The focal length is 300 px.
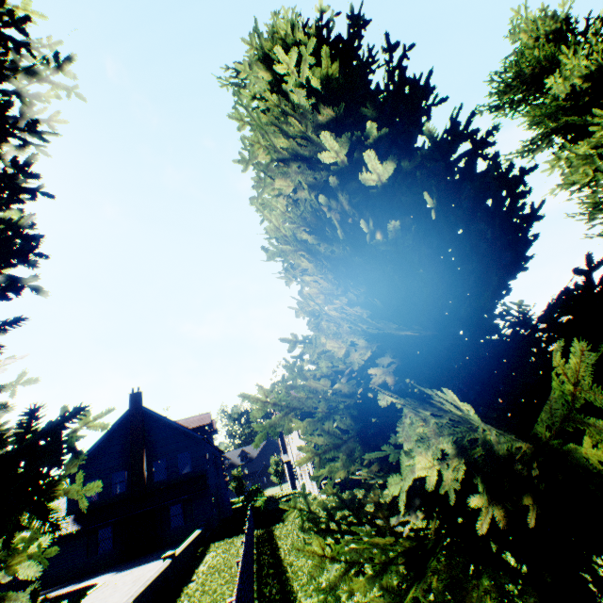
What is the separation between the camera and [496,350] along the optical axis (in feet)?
11.2

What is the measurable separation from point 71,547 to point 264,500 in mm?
15189

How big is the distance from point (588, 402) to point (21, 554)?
5345 millimetres

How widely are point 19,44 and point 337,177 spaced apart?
533cm

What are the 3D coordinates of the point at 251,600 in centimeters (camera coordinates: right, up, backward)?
(-110, -655, -661)

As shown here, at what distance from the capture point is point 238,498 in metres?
50.2

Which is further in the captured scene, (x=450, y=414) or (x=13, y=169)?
(x=13, y=169)

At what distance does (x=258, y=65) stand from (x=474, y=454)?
7214 mm

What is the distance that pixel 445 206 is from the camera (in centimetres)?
333

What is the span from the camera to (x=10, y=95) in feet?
15.0

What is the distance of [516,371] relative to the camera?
163 inches

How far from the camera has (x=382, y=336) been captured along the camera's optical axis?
3520mm

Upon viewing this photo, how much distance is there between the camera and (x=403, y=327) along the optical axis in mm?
3057

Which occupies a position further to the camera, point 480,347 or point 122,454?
point 122,454

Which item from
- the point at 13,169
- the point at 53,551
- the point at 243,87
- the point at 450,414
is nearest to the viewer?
the point at 450,414

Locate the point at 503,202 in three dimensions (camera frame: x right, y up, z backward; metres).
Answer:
(2.32, 1.14, -3.46)

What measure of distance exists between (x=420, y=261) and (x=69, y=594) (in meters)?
26.6

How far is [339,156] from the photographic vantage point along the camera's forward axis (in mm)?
3859

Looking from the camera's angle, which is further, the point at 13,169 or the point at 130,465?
the point at 130,465

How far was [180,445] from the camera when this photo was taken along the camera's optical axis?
26.2 m

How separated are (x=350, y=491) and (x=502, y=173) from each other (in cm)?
415

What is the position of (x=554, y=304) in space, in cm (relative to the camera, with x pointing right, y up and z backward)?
(364, -5, -434)

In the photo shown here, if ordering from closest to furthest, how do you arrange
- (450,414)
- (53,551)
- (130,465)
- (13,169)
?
(450,414) < (53,551) < (13,169) < (130,465)
